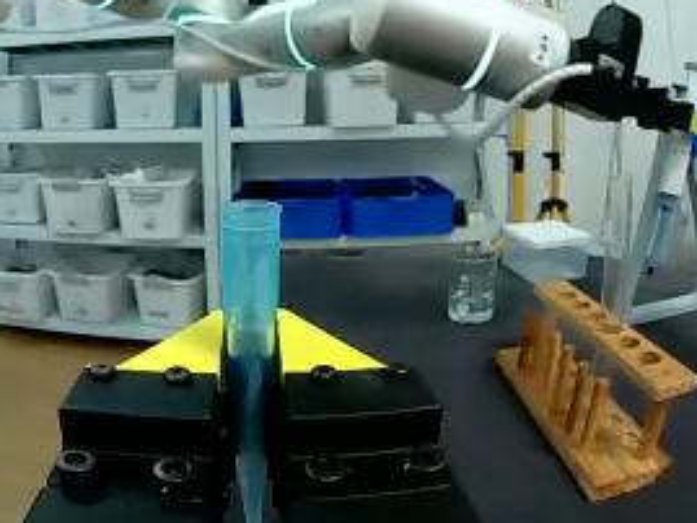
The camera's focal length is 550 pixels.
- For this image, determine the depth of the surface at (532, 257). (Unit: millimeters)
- Around 792 millimeters.
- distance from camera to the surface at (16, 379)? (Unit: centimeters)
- Around 183.0 centimeters.
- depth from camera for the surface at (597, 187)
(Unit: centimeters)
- Around 269.3 centimeters.
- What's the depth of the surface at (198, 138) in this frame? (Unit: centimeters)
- Around 199.1 centimeters.
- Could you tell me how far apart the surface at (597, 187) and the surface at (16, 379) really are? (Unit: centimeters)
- Around 284.4 centimeters.
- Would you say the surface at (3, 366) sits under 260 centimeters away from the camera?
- Yes.
